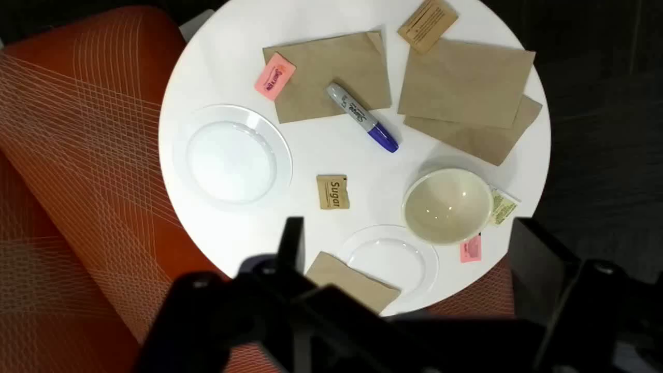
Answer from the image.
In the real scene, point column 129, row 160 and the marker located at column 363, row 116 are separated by 0.661 m, point to point.
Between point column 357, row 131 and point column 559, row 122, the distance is 1.061 m.
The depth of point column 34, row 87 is 0.847 m.
